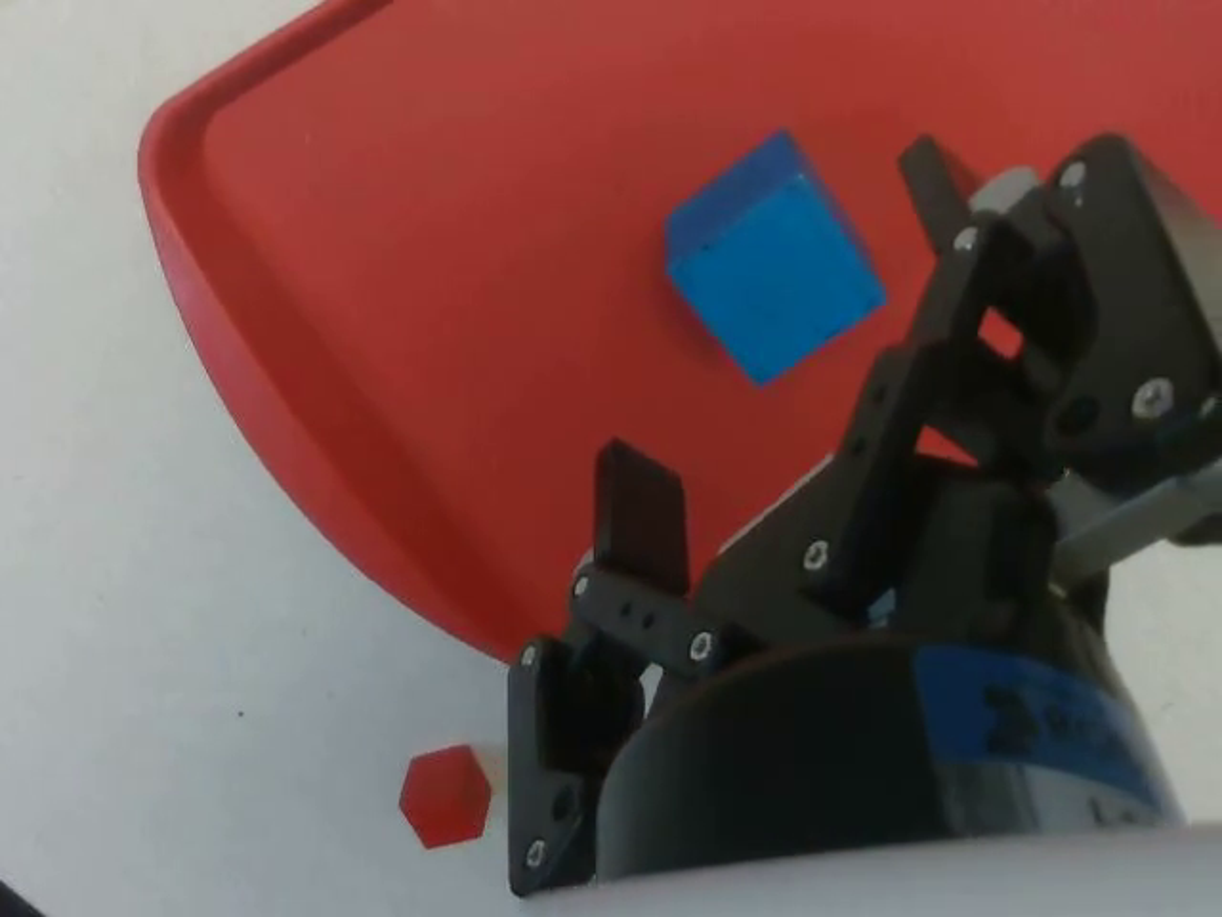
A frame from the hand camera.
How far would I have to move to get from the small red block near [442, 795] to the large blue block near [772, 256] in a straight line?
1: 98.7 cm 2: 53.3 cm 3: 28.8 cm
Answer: 3: 28.8 cm
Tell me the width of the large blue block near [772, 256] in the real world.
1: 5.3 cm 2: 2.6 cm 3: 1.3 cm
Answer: 1: 5.3 cm
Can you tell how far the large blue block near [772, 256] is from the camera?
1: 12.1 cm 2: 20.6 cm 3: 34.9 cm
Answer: 3: 34.9 cm
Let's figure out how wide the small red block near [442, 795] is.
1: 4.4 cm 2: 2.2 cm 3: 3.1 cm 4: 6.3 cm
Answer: 1: 4.4 cm
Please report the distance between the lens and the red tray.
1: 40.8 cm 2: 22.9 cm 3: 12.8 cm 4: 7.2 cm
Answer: 1: 40.8 cm
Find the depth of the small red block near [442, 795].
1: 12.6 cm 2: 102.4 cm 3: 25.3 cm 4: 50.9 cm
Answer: 4: 50.9 cm
